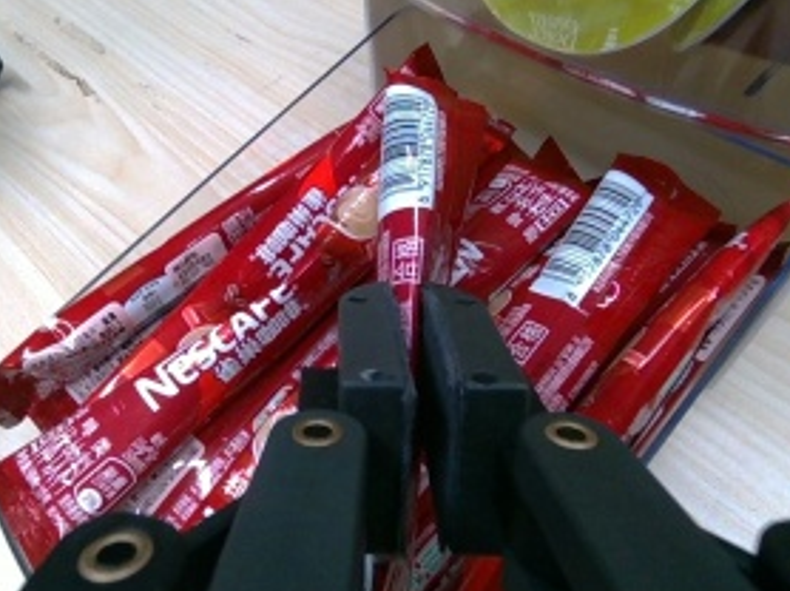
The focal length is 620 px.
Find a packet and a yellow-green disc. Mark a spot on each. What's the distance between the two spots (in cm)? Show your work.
Packet: at (583, 294), depth ≈ 12.7 cm
Yellow-green disc: at (589, 1), depth ≈ 11.7 cm
Gap across the image ≈ 5.6 cm
Depth gap = 12.7 - 11.7 = 1.0 cm
Distance = √(gap across the image² + depth gap²) = √(5.6² + 1.0²) = 5.7 cm
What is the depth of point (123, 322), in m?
0.147
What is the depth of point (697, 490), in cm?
17.4
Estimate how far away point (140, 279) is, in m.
0.149
